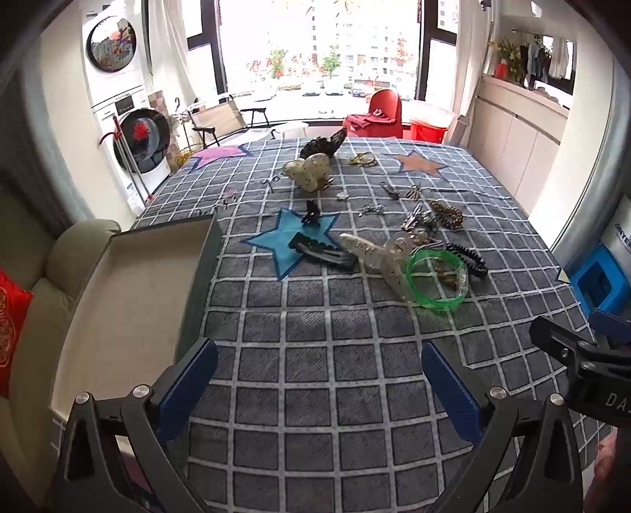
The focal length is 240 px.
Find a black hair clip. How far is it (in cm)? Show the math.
Pixel: (320, 251)
Endpoints: (291, 239), (355, 264)
Span in the image = √((355 − 291)² + (264 − 239)²) = 69 px
True span ≈ 8.1 cm
Distance = focal length × true span / span in the image = 240 × 8.1 / 69 = 28.2 cm
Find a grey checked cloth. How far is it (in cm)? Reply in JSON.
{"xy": [318, 412], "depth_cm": 17.6}
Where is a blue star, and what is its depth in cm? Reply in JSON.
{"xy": [275, 239], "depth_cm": 31.1}
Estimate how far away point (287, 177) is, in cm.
42.2
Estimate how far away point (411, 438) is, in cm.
15.4
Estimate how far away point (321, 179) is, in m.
0.397
